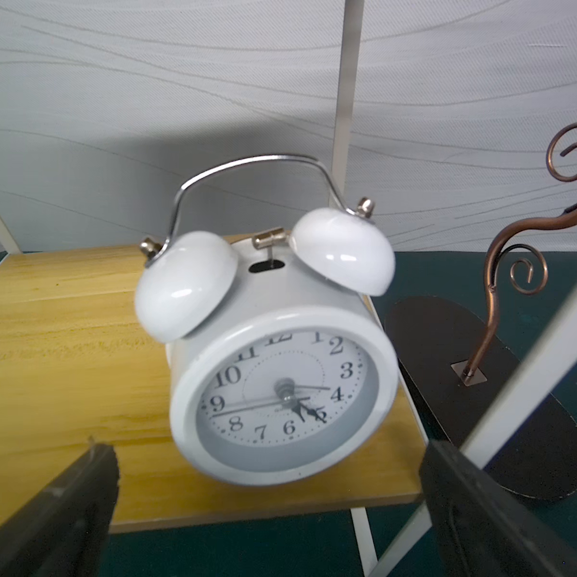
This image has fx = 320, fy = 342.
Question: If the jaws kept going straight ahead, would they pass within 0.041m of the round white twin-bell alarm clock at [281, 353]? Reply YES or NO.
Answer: YES

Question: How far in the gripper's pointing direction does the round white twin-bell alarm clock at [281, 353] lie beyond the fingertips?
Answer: 1.2in or so.

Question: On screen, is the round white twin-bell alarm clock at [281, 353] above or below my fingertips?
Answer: In the 2D image, the round white twin-bell alarm clock at [281, 353] is above the fingertips.

